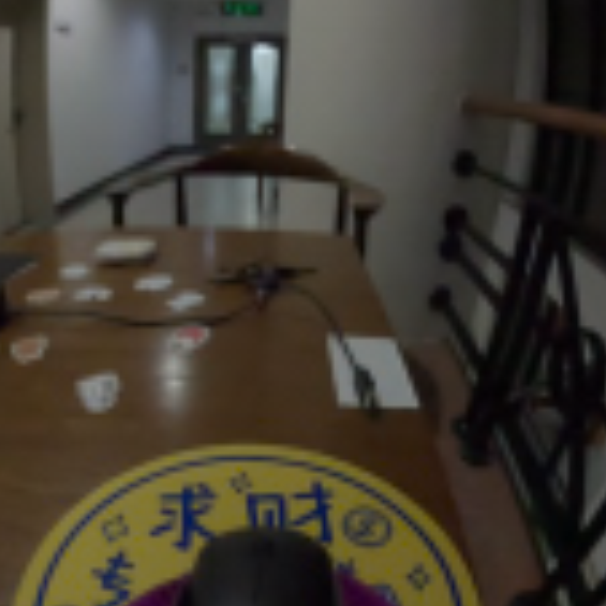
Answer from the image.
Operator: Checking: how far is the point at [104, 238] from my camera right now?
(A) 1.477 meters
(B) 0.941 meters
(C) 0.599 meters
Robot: C
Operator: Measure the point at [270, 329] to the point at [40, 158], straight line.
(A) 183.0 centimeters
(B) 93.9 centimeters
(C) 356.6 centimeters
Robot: C
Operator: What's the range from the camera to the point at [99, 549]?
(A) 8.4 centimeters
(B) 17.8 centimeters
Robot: B
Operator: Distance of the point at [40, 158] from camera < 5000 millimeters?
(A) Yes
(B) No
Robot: A
